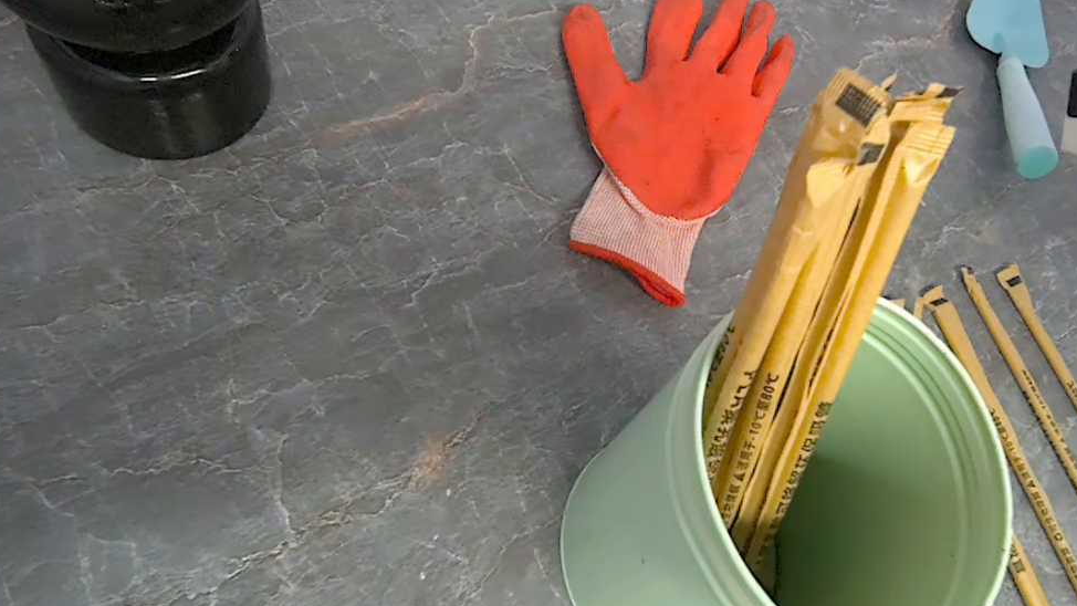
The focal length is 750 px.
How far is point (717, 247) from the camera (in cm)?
42.5
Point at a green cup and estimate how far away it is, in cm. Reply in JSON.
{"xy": [896, 529], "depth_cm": 26.4}
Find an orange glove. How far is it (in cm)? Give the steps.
Pixel: (675, 124)
Edge pixels: (575, 82), (748, 162)
Size in the image = √((748 - 575)² + (162 - 82)²) = 191 px
True size ≈ 10.9 cm
Depth = focal length × true size / size in the image = 750 × 10.9 / 191 = 42.8 cm
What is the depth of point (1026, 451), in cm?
43.5
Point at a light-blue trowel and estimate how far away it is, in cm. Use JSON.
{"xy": [1006, 22], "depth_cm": 56.8}
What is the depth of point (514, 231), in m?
0.39
